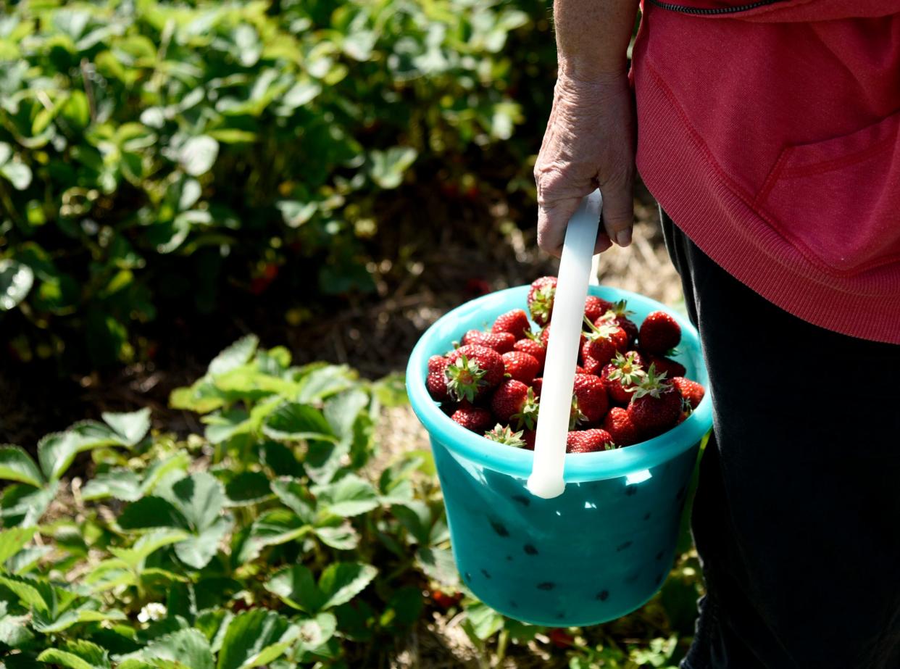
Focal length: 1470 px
Check the length of the bucket rim at (525, 457).
A: 0.310 metres B: 0.205 metres

B

Planning a pinch grasp on the bucket of strawberries at (601, 449): how wide is it?
A: 1.001 metres B: 0.494 metres C: 2.027 metres D: 0.244 metres

D

How about the strawberry at (654, 404), does it exceed 0.02 metres across?
A: Yes B: No

A

distance from camera to the bucket of strawberries at (601, 449)?
A: 2.135 metres B: 0.998 metres

B

